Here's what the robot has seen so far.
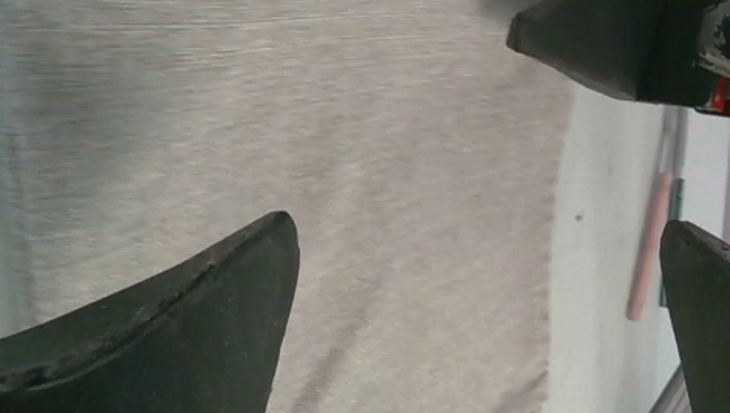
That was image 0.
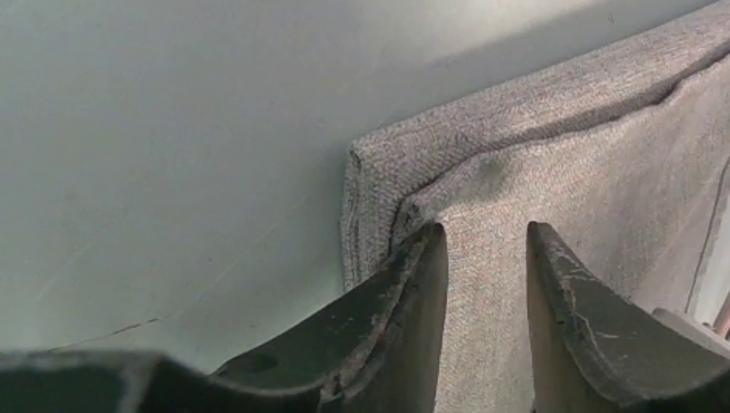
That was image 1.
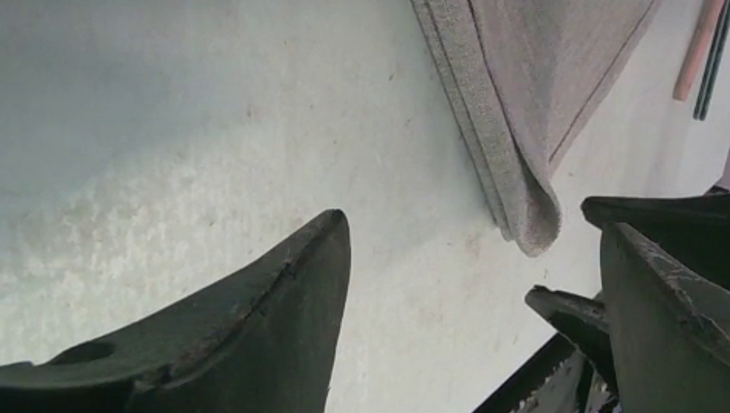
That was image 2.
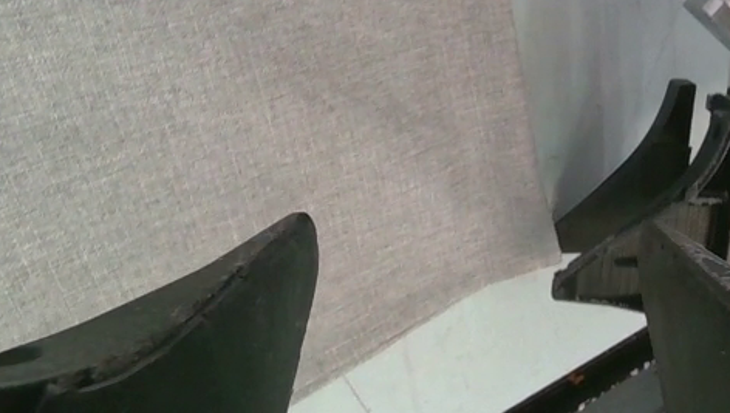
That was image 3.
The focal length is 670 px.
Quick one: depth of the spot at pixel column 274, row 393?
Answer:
About 12.9 centimeters from the camera.
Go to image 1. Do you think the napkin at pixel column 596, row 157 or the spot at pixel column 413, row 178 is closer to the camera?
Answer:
Pretty sure it's the spot at pixel column 413, row 178.
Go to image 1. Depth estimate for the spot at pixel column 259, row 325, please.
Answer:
That's 13.1 centimeters.
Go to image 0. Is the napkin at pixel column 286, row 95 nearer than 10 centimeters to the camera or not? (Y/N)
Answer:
N.
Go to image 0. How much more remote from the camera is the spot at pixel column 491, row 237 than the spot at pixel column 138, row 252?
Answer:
It's 13.1 centimeters deeper.
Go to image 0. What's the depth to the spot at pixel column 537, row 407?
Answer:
It's 38.6 centimeters away.
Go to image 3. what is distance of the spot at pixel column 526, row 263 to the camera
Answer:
About 37.7 centimeters from the camera.
